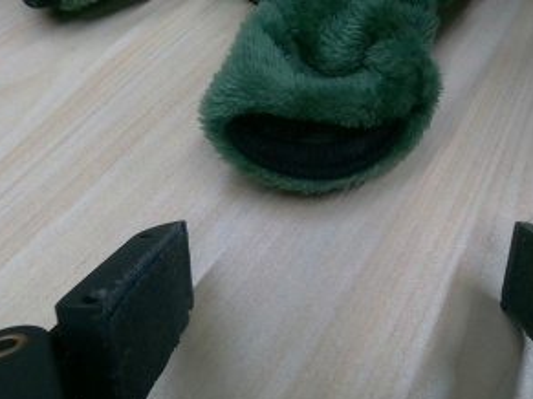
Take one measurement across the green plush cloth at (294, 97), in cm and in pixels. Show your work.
True span ≈ 6.3 cm
Opposite edges: (206, 97), (436, 97)
Span in the image = 436 − 206 = 230 px
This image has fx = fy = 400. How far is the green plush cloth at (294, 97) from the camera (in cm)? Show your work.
Depth = focal length × true span / span in the image = 400 × 6.3 / 230 = 11.0 cm
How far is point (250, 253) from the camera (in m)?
0.11
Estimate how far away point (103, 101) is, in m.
0.14
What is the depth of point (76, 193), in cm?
11.9
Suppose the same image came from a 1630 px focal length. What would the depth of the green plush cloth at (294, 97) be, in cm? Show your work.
Depth = focal length × true span / span in the image = 1630 × 6.3 / 230 = 44.6 cm
